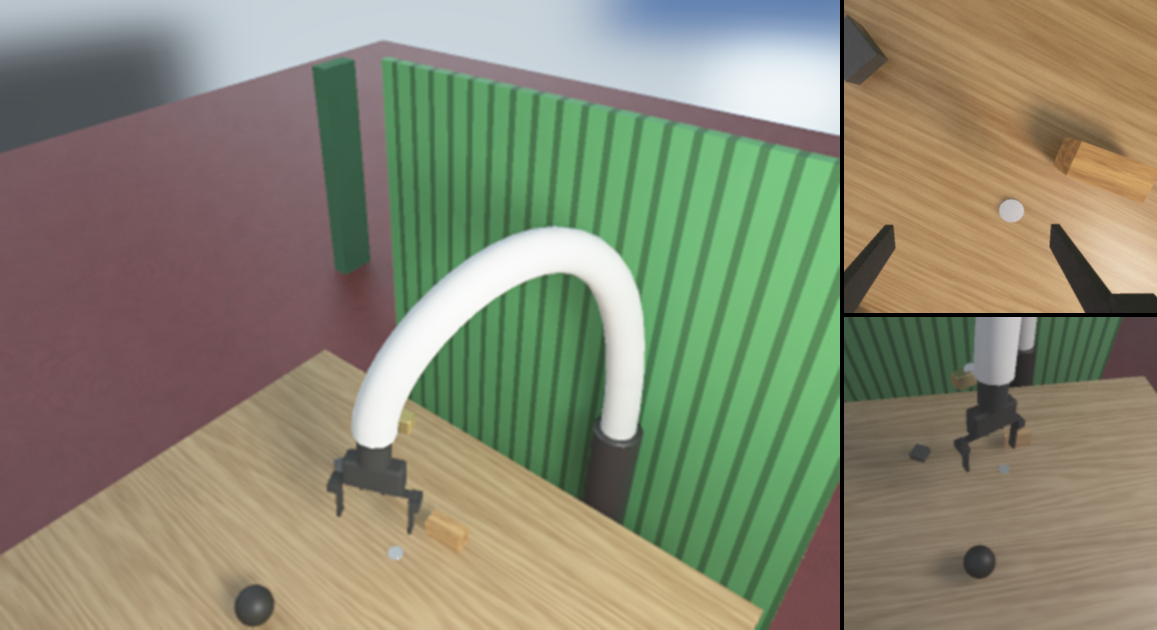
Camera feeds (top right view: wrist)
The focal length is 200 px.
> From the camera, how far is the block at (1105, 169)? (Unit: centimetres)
Roughly 15.8 centimetres.
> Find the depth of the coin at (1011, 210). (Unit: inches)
Somewhere near 7.7 inches.
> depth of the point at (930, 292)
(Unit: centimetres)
It's 21.2 centimetres away.
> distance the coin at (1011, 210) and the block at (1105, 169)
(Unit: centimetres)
Around 8.8 centimetres, point to point.
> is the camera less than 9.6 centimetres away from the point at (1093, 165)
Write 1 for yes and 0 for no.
0
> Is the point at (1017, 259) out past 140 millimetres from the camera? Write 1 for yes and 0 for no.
1
